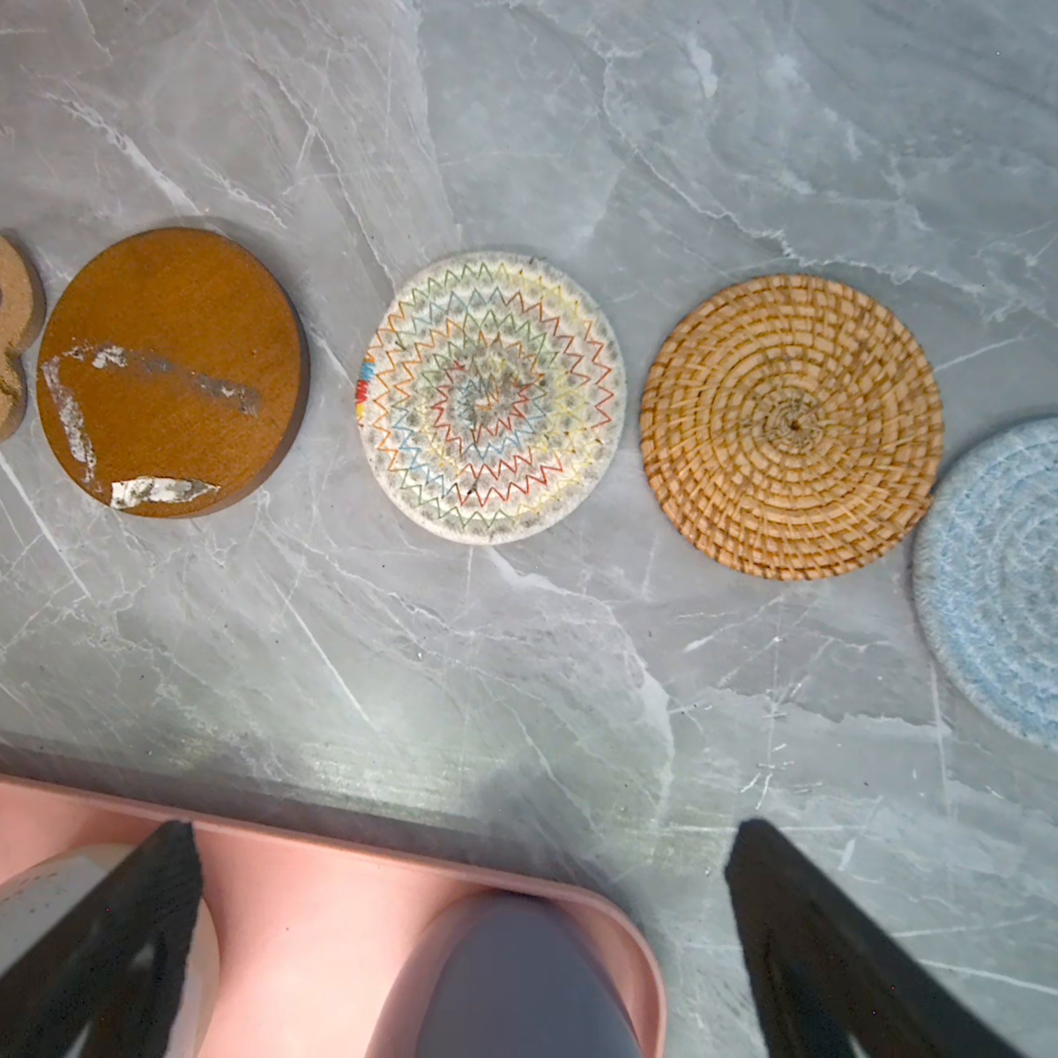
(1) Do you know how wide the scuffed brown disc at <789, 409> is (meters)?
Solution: 0.107 meters
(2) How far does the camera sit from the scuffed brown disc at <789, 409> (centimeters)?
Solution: 21.9 centimeters
